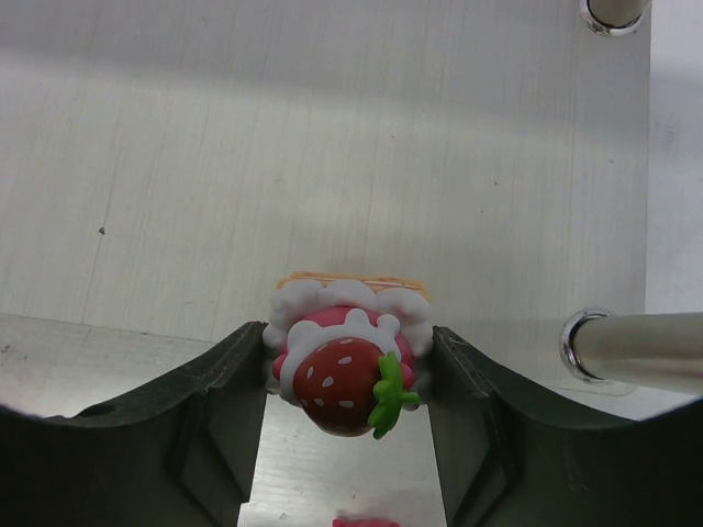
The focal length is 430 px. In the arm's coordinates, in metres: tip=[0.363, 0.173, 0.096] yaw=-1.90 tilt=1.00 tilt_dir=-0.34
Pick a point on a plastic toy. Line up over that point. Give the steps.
Plastic toy: pixel (347, 339)
Spot straight below the gripper: (340, 316)
Offset right in the image ≈ 0.001 m
Offset up in the image ≈ -0.006 m
Image right, in the arm's axes = (cos(yaw), sin(yaw)) = (cos(-1.90), sin(-1.90)) = (-0.323, -0.946)
Image up, in the arm's axes = (-sin(yaw), cos(yaw)) = (0.946, -0.323)
Move = offset right · image right + offset up · image up = 0.001 · (-0.323, -0.946) + (-0.006) · (0.946, -0.323) = (-0.006, 0.001) m
Goal = tip + move = (0.363, 0.173) + (-0.006, 0.001) = (0.357, 0.174) m
Distance to move = √((-0.006)² + 0.001²) = 0.006 m
Lined up to begin with (within 0.02 m)? 0.006 < 0.02, so yes
